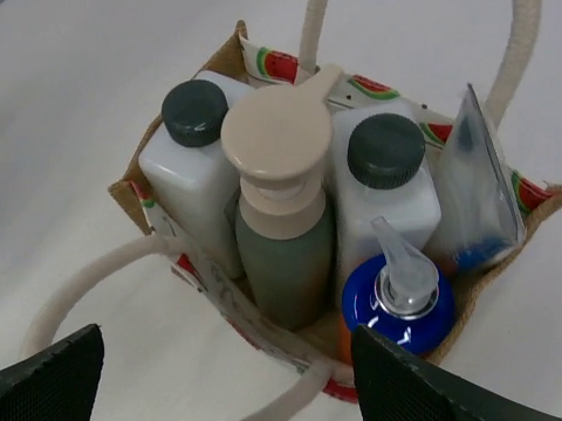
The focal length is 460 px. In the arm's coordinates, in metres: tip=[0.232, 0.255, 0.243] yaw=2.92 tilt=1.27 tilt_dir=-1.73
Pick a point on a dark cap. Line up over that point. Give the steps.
Dark cap: at (385, 144)
Spot straight below the gripper: (280, 407)
Offset right in the picture ≈ 0.068 m
Offset up in the picture ≈ 0.100 m
Picture right, in the arm's axes = (cos(yaw), sin(yaw)) = (cos(2.92), sin(2.92)) = (-0.976, 0.220)
Picture up, in the arm's axes = (-sin(yaw), cos(yaw)) = (-0.220, -0.976)
Move = offset right × picture right + offset up × picture up = 0.068 × (-0.976, 0.220) + 0.100 × (-0.220, -0.976) = (-0.088, -0.083) m
New position = tip + move = (0.232, 0.255) + (-0.088, -0.083) = (0.144, 0.172) m
Distance to move = √((-0.088)² + (-0.083)²) = 0.121 m
Lined up before moving (within 0.02 m)? 0.121 ≥ 0.02, so no
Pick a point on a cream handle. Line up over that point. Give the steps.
Cream handle: at (526, 34)
Spot straight below the gripper: (280, 407)
Offset right in the picture ≈ 0.118 m
Offset up in the picture ≈ 0.116 m
Picture right, in the arm's axes = (cos(yaw), sin(yaw)) = (cos(2.92), sin(2.92)) = (-0.976, 0.220)
Picture up, in the arm's axes = (-sin(yaw), cos(yaw)) = (-0.220, -0.976)
Move = offset right × picture right + offset up × picture up = 0.118 × (-0.976, 0.220) + 0.116 × (-0.220, -0.976) = (-0.141, -0.087) m
New position = tip + move = (0.232, 0.255) + (-0.141, -0.087) = (0.091, 0.168) m
Distance to move = √((-0.141)² + (-0.087)²) = 0.166 m
Lined up before moving (within 0.02 m)? 0.166 ≥ 0.02, so no
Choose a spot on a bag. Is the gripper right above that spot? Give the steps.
Bag: at (308, 350)
Spot straight below the gripper: (280, 407)
Offset right in the picture ≈ 0.025 m
Offset up in the picture ≈ 0.040 m
Picture right, in the arm's axes = (cos(yaw), sin(yaw)) = (cos(2.92), sin(2.92)) = (-0.976, 0.220)
Picture up, in the arm's axes = (-sin(yaw), cos(yaw)) = (-0.220, -0.976)
Move = offset right × picture right + offset up × picture up = 0.025 × (-0.976, 0.220) + 0.040 × (-0.220, -0.976) = (-0.033, -0.034) m
New position = tip + move = (0.232, 0.255) + (-0.033, -0.034) = (0.199, 0.221) m
Distance to move = √((-0.033)² + (-0.034)²) = 0.047 m
Lined up (within 0.02 m)? 0.047 ≥ 0.02, so no
